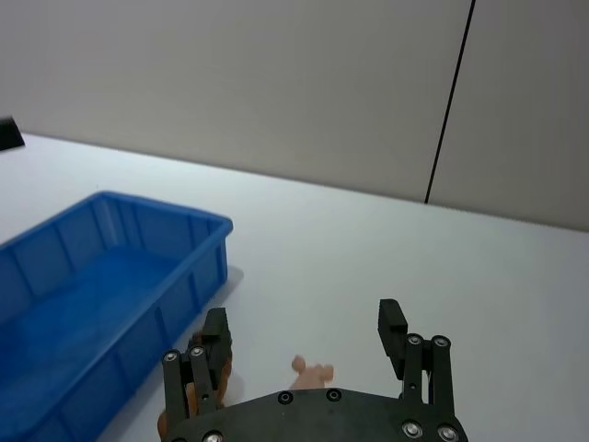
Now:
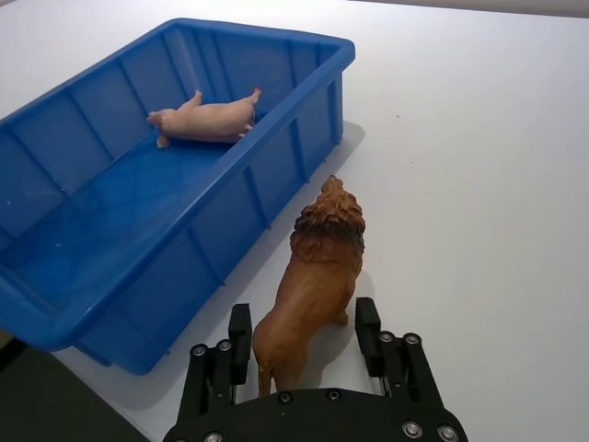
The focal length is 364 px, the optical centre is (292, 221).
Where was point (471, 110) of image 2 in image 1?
[315, 257]
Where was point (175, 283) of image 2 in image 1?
[101, 393]
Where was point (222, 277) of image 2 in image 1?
[133, 390]
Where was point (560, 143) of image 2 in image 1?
[365, 279]
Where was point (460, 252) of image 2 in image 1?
[303, 356]
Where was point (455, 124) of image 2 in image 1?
[304, 268]
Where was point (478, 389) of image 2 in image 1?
out of view
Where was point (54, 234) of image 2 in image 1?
out of view
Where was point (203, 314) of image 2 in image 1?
[117, 421]
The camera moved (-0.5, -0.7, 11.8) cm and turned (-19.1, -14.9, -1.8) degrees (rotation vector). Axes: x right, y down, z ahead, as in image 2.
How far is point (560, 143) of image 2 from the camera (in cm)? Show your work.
In image 1: (365, 279)
Lens distortion: small
With the camera's turn undone = (365, 279) rotated by (19.1, 14.9, 1.8) degrees = (472, 160)
Shift in x = 472 - 560 = -88 px
Pixels from centre = 472 - 292 = 180 px
Depth = (focal length × move right - pixels from centre × move ahead) / shift = (364 × (-0.5) - 180 × 11.8) / (-88) = (-182 - 2124) / (-88) = -2306 / (-88) = 26.2 cm
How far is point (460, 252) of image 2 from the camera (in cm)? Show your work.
In image 1: (303, 356)
Lens distortion: small
With the camera's turn undone = (303, 356) rotated by (19.1, 14.9, 1.8) degrees = (395, 233)
Shift in x = 395 - 460 = -65 px
Pixels from centre = 395 - 292 = 103 px
Depth = (focal length × move right - pixels from centre × move ahead) / shift = (364 × (-0.5) - 103 × 11.8) / (-65) = (-182 - 1215.4) / (-65) = -1397.4 / (-65) = 21.5 cm
